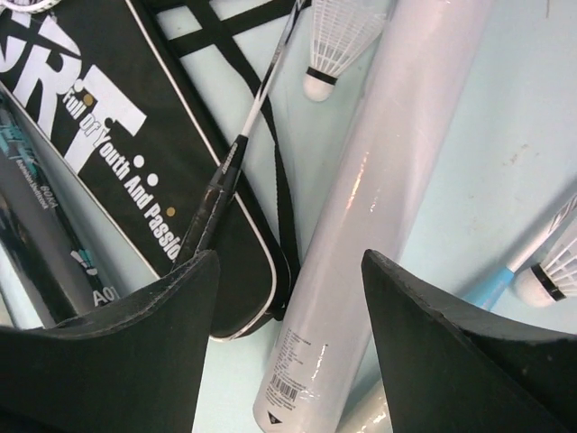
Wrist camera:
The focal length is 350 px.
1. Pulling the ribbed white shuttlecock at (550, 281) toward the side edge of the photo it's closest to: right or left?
right
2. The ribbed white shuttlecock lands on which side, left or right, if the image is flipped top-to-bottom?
right
